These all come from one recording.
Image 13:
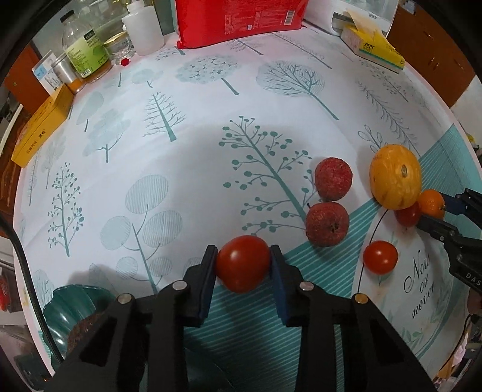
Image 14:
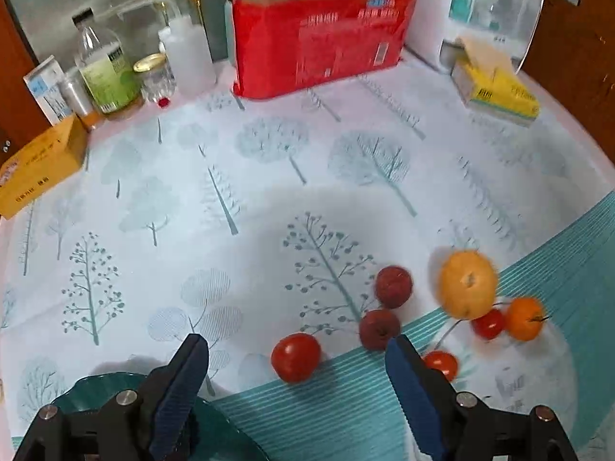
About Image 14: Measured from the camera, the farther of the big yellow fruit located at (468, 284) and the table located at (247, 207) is the table.
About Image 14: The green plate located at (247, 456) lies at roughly 165 millimeters from the camera.
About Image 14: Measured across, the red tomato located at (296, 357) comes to 35 millimeters.
